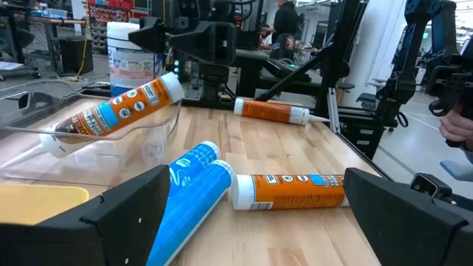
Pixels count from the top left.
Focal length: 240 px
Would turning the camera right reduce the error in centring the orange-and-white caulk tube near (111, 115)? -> no
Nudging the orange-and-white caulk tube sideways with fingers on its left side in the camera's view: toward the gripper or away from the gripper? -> toward the gripper
